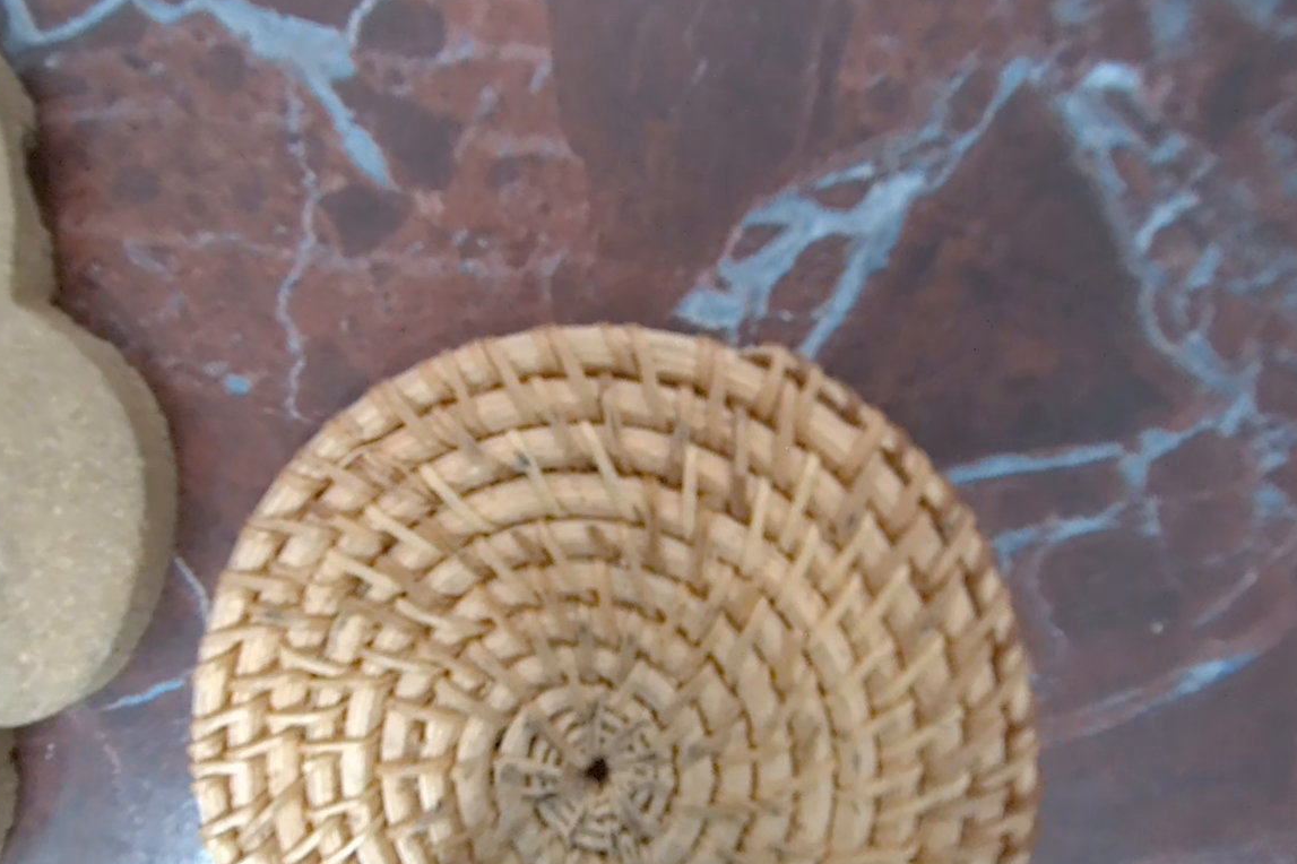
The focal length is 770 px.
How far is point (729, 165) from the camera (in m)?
0.088
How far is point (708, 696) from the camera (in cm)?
9.4
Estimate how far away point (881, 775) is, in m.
0.092
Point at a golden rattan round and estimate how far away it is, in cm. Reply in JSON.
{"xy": [614, 665], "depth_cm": 9.4}
